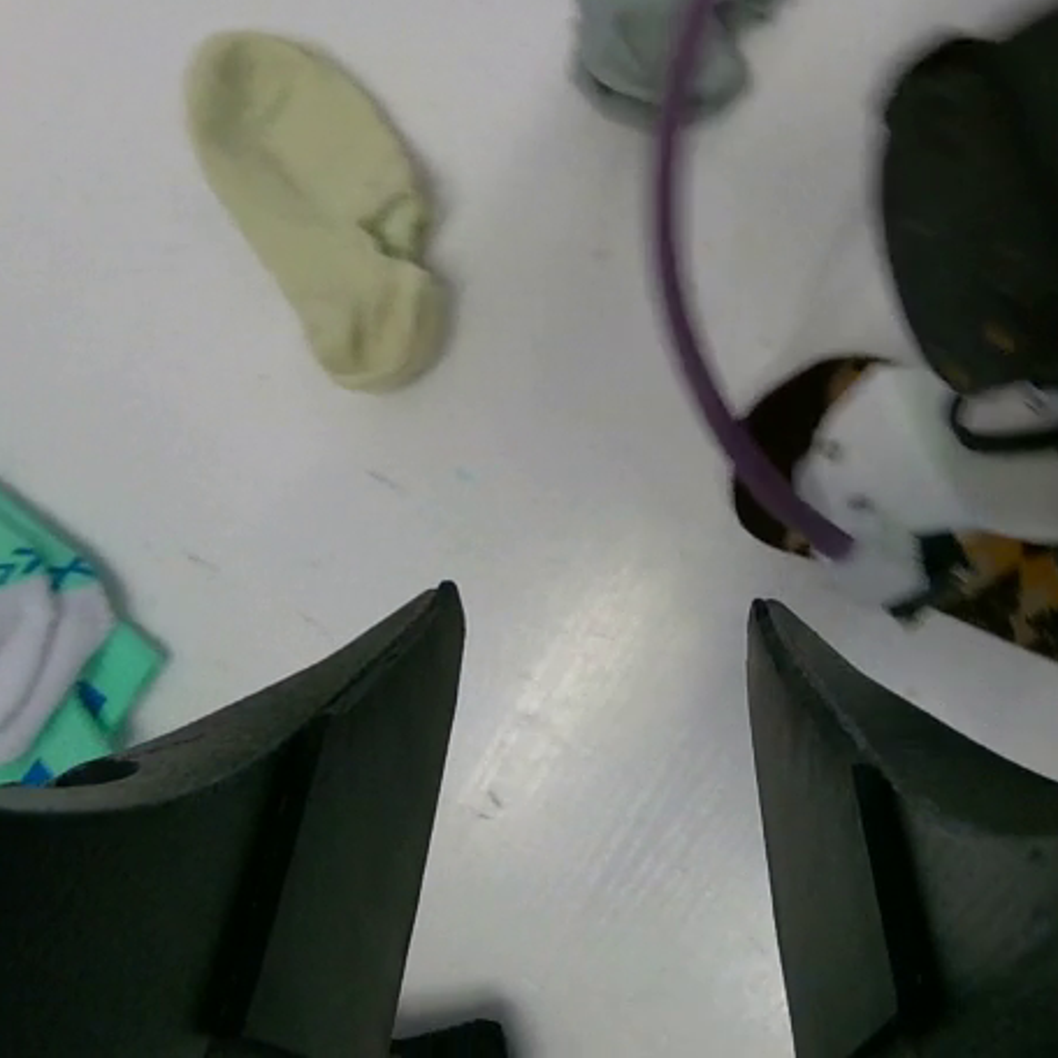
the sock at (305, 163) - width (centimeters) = 7.2
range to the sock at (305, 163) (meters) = 0.371
